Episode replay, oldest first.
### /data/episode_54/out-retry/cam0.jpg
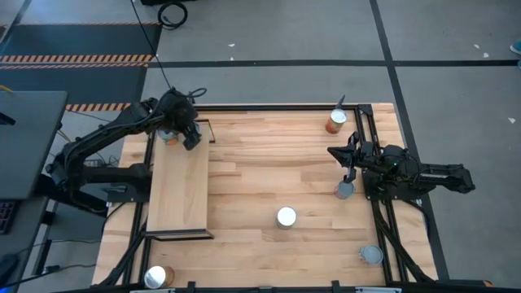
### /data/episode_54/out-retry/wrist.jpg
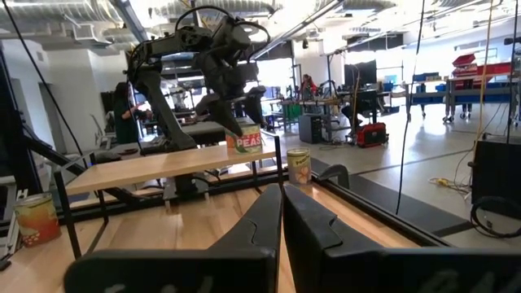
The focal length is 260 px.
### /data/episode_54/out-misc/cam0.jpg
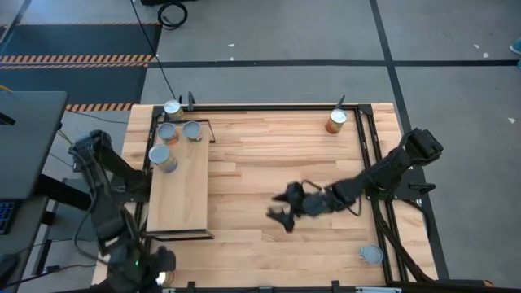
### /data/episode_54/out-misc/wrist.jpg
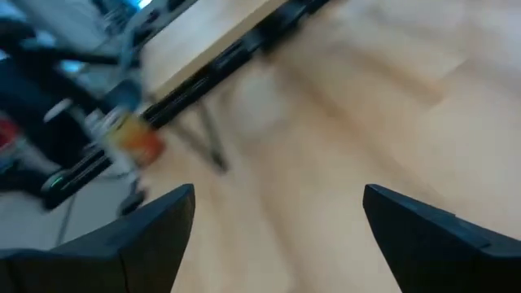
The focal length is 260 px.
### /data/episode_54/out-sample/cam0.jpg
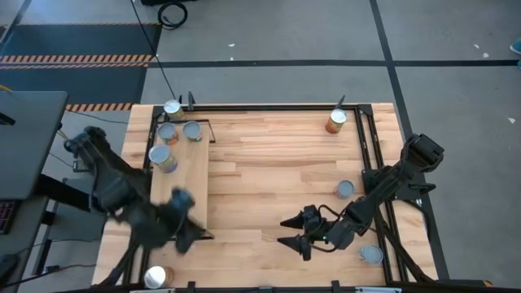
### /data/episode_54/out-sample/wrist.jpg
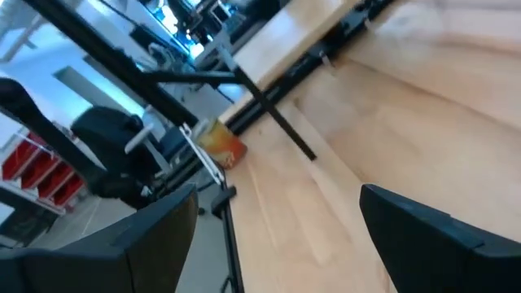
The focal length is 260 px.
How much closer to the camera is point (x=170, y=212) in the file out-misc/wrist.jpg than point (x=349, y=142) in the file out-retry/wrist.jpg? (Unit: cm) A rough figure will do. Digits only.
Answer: 477
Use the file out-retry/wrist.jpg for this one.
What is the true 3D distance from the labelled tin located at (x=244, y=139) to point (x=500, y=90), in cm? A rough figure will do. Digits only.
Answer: 594
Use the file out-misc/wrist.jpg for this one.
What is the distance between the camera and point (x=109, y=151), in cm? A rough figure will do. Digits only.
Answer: 50
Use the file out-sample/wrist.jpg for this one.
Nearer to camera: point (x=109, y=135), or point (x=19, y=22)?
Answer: point (x=109, y=135)
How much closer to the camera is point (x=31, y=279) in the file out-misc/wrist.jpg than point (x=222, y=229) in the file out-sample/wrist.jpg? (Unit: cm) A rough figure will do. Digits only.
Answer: 40
